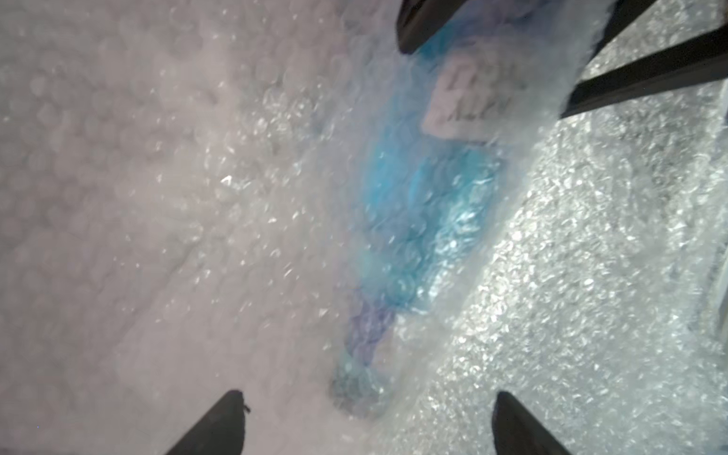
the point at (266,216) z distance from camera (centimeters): 15.4
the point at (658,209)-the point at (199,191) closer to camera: point at (199,191)
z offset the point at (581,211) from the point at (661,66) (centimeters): 7.8
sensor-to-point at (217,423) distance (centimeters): 7.8
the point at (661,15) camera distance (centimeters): 16.3
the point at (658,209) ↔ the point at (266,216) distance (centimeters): 22.0
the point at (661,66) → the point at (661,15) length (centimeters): 10.5
